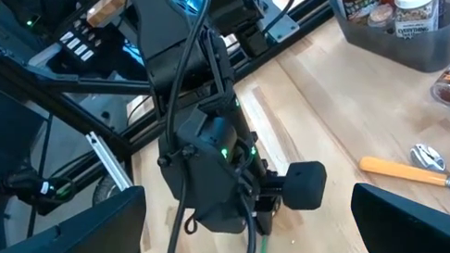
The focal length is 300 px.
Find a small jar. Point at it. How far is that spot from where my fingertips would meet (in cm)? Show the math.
Where the fingertips would meet: pixel (256, 202), depth: about 10.9 cm
Small jar: pixel (423, 2), depth: about 35.7 cm
Ahead = object depth - fingertip depth = 35.7 - 10.9 = 24.8 cm
Right of the fingertips: about 22.4 cm
Down from the fingertips: about -19.5 cm
Straight-line distance = sqrt(ahead^2 + right^2 + down^2) = sqrt(24.8^2 + 22.4^2 + (-19.5)^2) = 38.7 cm
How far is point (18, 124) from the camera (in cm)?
293.5
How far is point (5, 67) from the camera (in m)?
0.473
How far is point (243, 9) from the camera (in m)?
0.495
